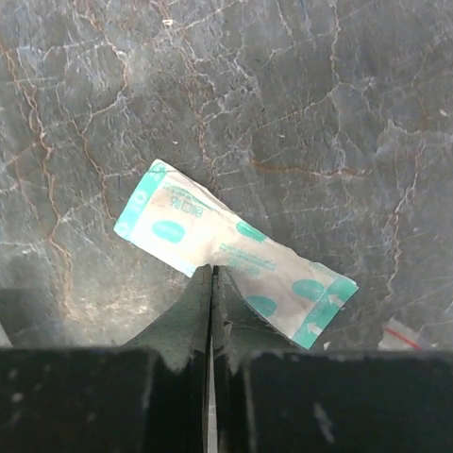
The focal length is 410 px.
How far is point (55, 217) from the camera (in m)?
0.153
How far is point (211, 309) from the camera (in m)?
0.104
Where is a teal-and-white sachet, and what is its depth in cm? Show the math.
Location: (175, 222)
Endpoints: (133, 193), (331, 318)
Size in pixels = √((331 − 133)² + (318 − 193)²) = 234 px
True size ≈ 8.8 cm
Distance = focal length × true size / size in pixels = 410 × 8.8 / 234 = 15.4 cm
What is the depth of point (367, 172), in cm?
15.1
